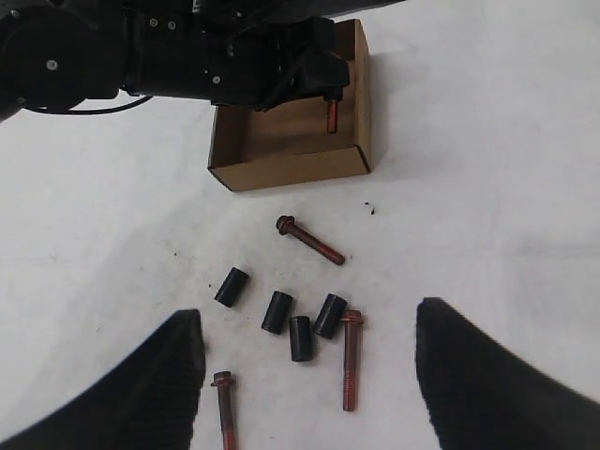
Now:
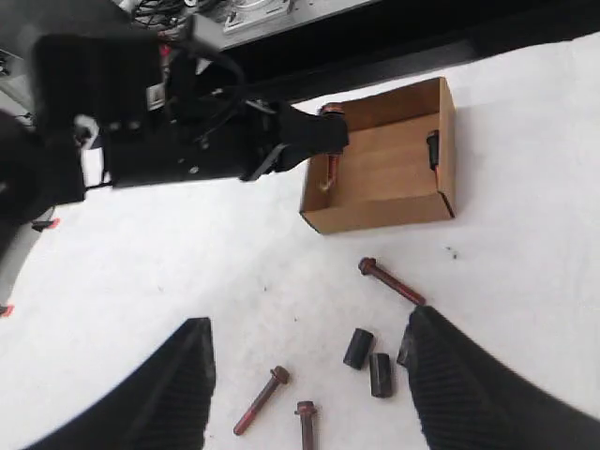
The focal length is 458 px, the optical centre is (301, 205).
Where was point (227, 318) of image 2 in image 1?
[134, 288]
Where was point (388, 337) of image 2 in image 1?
[307, 298]
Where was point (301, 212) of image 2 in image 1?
[210, 168]
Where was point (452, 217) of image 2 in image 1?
[368, 171]
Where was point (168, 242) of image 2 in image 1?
[58, 206]
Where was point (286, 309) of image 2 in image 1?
[199, 275]
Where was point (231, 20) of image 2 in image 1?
out of view
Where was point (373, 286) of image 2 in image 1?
[292, 246]
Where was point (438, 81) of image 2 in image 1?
[353, 24]
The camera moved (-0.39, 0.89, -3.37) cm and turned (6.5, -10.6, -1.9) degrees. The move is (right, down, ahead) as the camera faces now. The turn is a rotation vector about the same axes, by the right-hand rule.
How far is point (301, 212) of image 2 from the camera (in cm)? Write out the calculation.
Match in image 1: (210, 168)
Lens distortion: small
Without the rotation = (210, 168) rotated by (-6.5, 10.6, 1.9) degrees = (296, 219)
Parallax in y = 219 − 212 = 7 px, too small to triangulate
Estimated depth ≈ 49.2 cm
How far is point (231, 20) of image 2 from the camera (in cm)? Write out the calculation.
Match in image 1: out of view, so can't triangulate
Estimated depth ≈ 77.5 cm
